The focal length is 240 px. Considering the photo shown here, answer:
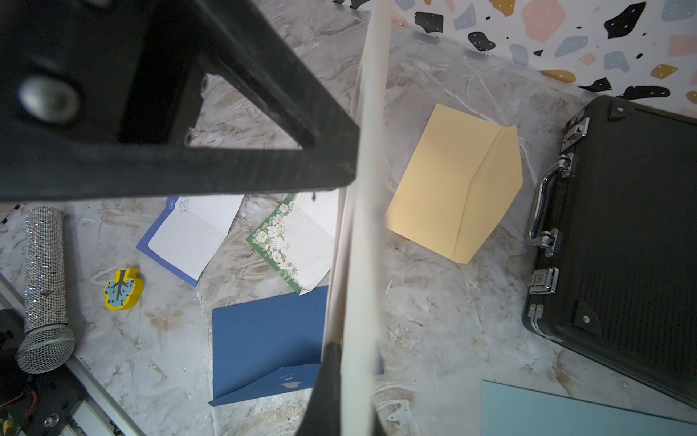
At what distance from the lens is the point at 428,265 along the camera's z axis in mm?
334

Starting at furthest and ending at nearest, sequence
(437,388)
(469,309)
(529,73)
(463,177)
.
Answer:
(529,73) → (463,177) → (469,309) → (437,388)

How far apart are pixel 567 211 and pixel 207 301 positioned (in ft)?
1.576

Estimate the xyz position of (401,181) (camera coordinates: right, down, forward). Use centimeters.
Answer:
(8.8, -5.0, 37.3)

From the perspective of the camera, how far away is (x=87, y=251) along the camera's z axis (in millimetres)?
396

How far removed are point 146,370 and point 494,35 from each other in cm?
72.2

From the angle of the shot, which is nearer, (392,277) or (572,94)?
(392,277)

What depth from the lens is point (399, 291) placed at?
0.328 meters

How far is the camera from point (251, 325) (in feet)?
1.100

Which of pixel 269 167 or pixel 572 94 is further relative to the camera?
pixel 572 94

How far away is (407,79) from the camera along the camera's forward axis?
430 millimetres

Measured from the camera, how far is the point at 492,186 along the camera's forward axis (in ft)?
1.127

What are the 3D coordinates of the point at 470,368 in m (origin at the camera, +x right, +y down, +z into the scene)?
(0.153, 0.170, 0.293)

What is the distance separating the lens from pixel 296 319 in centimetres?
33.1

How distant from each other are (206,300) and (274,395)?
0.504 ft

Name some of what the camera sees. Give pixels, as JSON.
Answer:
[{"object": "envelope", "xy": [367, 189]}]

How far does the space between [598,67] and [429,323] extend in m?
0.451

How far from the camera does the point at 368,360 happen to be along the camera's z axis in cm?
7.4
